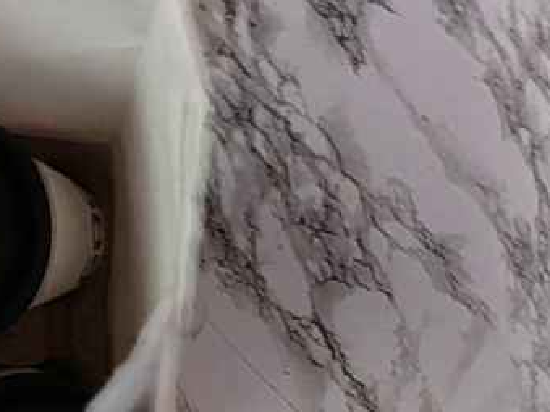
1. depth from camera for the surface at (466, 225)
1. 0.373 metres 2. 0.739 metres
1.
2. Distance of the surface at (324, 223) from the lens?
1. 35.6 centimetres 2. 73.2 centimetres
1.
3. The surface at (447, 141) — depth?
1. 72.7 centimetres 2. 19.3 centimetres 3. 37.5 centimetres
3.
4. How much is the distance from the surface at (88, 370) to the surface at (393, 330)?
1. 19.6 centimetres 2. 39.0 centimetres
1.
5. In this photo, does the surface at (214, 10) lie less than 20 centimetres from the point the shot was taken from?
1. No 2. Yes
1.
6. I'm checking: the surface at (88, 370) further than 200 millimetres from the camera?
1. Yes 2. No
1.
